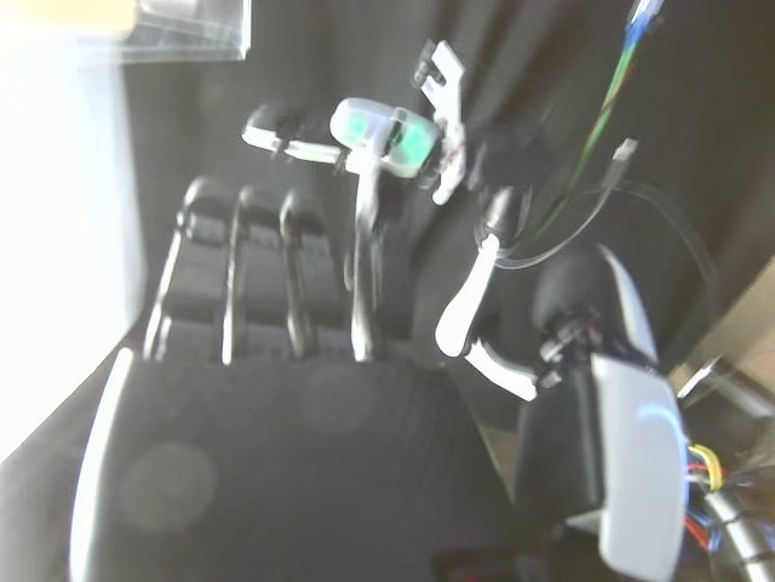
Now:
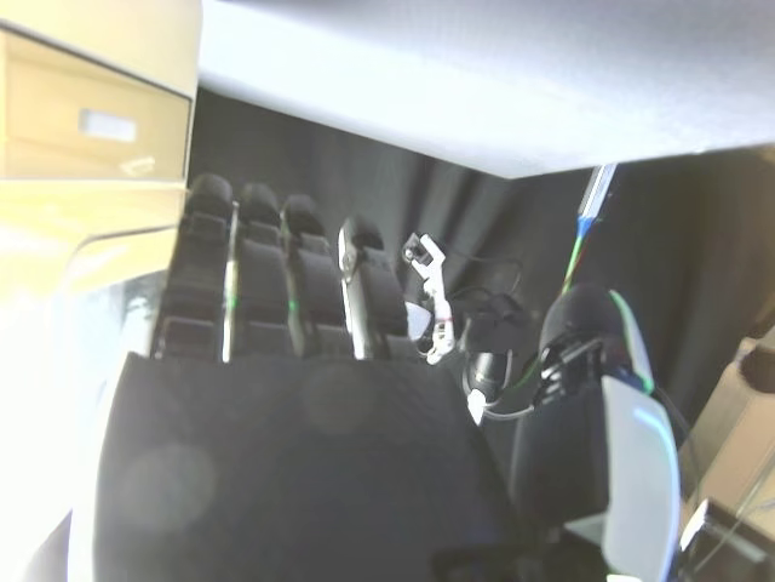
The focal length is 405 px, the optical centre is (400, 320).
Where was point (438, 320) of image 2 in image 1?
[449, 149]
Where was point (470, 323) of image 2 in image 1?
[486, 149]
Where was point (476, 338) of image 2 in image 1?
[492, 170]
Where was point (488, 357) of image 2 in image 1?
[505, 196]
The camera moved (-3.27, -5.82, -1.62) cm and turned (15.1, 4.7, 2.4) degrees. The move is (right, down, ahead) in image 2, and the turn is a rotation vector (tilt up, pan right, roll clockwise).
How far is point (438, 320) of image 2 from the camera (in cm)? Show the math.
Same point in image 1: (449, 149)
Lens distortion: small
With the camera's turn undone = (449, 149) rotated by (-15.1, -4.7, -2.4) degrees = (409, 264)
Parallax in y = 264 - 320 = -56 px
Pixels from centre = 264 - 320 = -56 px
Depth = (focal length * move down - pixels from centre * move ahead) / parallax = (405 * (-5.82) - (-56) * (-1.62)) / (-56) = (-2357.1 - 90.72) / (-56) = -2447.82 / (-56) = 43.7 cm
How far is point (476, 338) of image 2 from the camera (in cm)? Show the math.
Same point in image 1: (492, 170)
Lens distortion: small
With the camera's turn undone = (492, 170) rotated by (-15.1, -4.7, -2.4) degrees = (449, 282)
Parallax in y = 282 - 338 = -56 px
Pixels from centre = 282 - 320 = -38 px
Depth = (focal length * move down - pixels from centre * move ahead) / parallax = (405 * (-5.82) - (-38) * (-1.62)) / (-56) = (-2357.1 - 61.56) / (-56) = -2418.66 / (-56) = 43.2 cm
